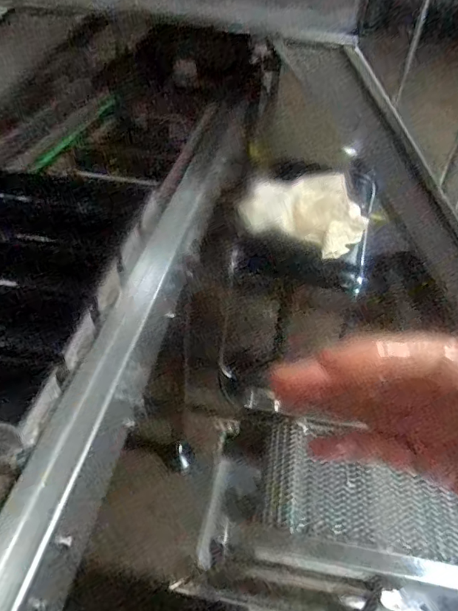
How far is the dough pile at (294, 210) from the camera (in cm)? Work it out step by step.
Edge pixels: (247, 185), (367, 228)
Actual span ≈ 34.6 cm
Apparent span = sqrt((367 - 247)^2 + (228 - 185)^2) = 127 px
Focal length ≈ 480 px
Distance = focal length * actual span / apparent span = 480 * 34.6 / 127 = 130.8 cm
